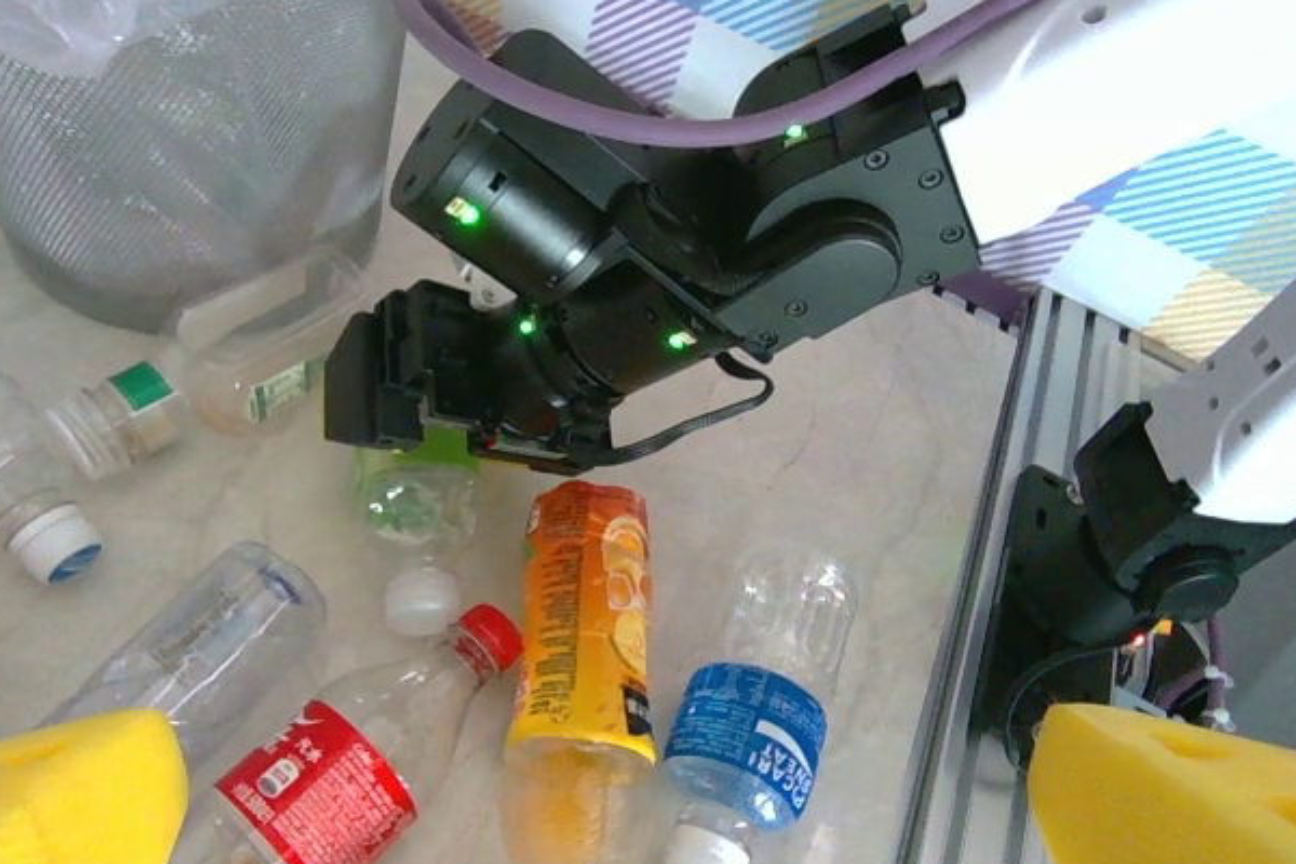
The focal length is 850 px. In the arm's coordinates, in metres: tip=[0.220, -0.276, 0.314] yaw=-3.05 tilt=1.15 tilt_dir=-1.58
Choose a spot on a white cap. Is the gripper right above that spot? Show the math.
White cap: pixel (705, 862)
Spot straight below the gripper: below the picture
Gap right in the picture: about 0.100 m
Gap up in the picture: about 0.048 m
Picture right, in the arm's axes = (cos(yaw), sin(yaw)) = (cos(-3.05), sin(-3.05)) = (-0.996, -0.091)
Picture up, in the arm's axes = (-sin(yaw), cos(yaw)) = (0.091, -0.996)
Move = gap right * picture right + gap up * picture up = 0.100 * (-0.996, -0.091) + 0.048 * (0.091, -0.996) = (-0.095, -0.057) m
Goal = tip + move = (0.220, -0.276) + (-0.095, -0.057) = (0.125, -0.333) m
Distance to move = sqrt((-0.095)^2 + (-0.057)^2) = 0.111 m
Lined up (within 0.02 m)? 0.111 >= 0.02, so no
